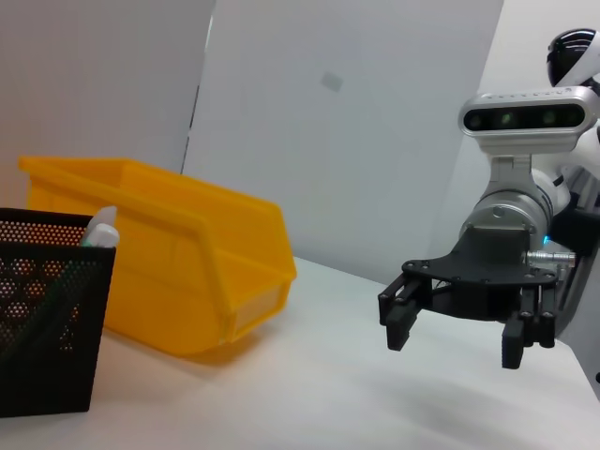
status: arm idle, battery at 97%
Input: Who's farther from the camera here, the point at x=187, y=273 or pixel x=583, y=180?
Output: Pixel x=583, y=180
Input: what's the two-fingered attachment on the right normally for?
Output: gripping and picking up objects
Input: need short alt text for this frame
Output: Robot gripper over a white table with containers
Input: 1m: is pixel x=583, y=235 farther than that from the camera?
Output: Yes
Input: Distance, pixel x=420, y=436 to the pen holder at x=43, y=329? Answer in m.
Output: 0.278m
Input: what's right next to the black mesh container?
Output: a yellow plastic bin
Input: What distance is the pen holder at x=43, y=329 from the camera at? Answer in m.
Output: 0.337m
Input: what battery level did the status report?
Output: The battery is at 97%.
